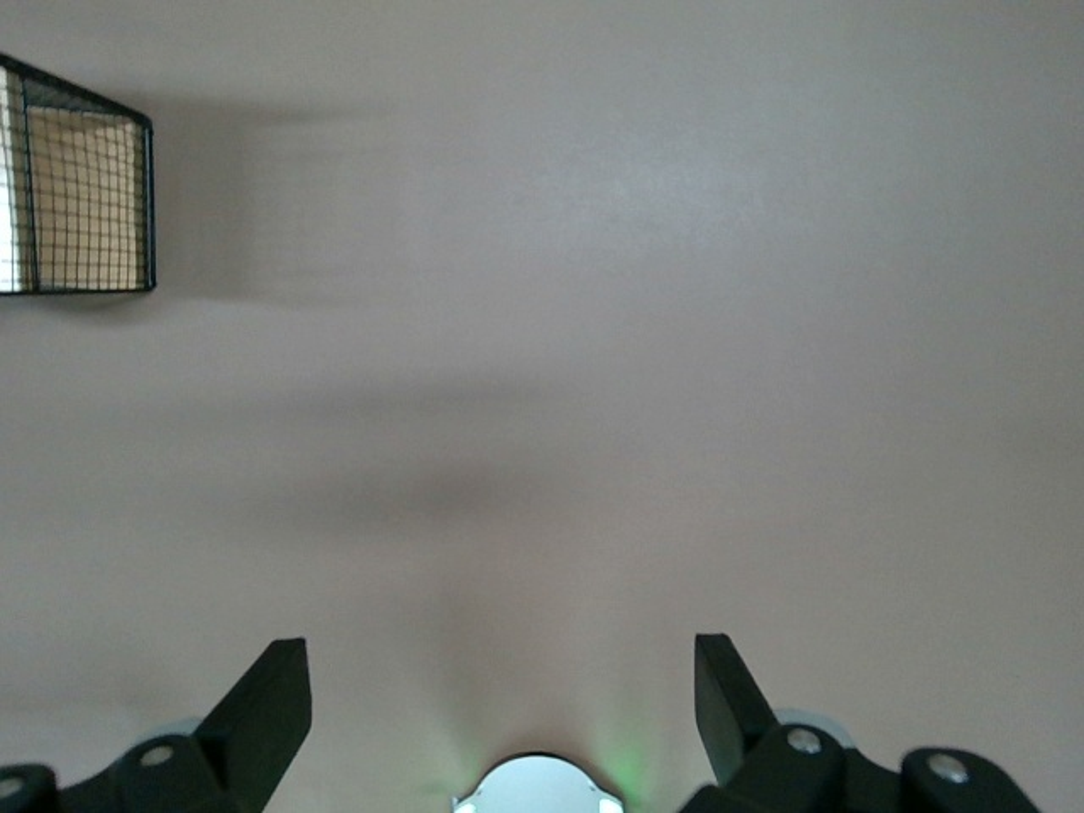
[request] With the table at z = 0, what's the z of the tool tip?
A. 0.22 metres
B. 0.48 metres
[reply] B
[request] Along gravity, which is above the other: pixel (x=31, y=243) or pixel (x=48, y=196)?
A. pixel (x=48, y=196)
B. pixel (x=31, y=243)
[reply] B
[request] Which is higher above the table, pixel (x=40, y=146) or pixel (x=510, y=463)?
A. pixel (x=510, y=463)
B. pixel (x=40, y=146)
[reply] B
